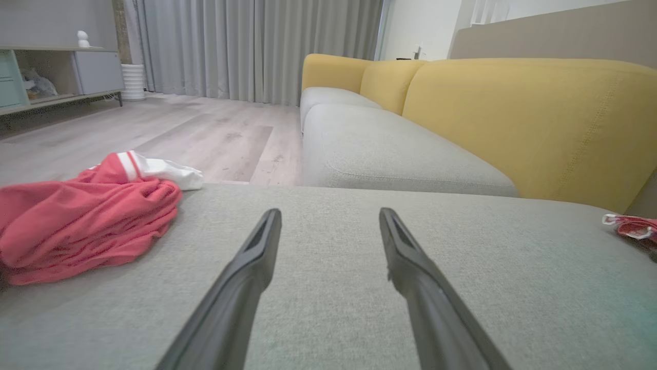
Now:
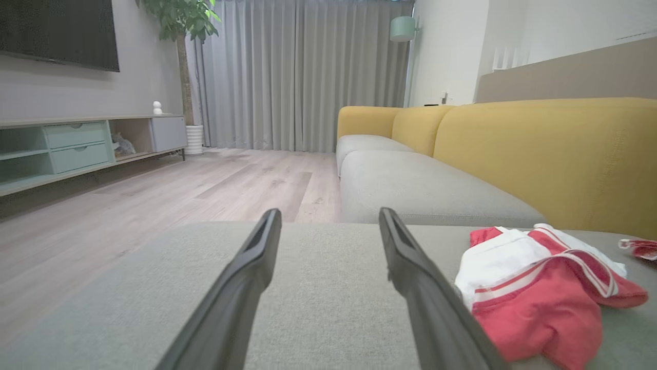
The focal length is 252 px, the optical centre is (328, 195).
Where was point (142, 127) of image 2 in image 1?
[63, 63]
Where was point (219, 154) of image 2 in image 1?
[165, 101]
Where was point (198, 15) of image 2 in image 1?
out of view
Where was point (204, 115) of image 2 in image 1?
[145, 53]
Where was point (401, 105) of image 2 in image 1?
[372, 56]
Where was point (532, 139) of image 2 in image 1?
[509, 100]
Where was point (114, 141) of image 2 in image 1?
[26, 78]
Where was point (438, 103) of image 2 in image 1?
[411, 57]
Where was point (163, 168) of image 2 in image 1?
[94, 115]
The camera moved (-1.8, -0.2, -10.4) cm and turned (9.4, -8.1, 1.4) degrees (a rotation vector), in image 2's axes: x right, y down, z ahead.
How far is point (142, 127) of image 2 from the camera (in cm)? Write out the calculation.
In image 1: (63, 63)
Lens distortion: too large to triangulate
Depth by eye ≈ 220.8 cm
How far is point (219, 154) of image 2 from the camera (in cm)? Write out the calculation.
In image 1: (165, 101)
Lens distortion: small
Without the rotation = (165, 101) rotated by (-9.4, 8.1, -1.4) degrees = (216, 154)
Parallax in x = 216 − 219 = -3 px, too small to triangulate
Depth by eye ≈ 317.5 cm
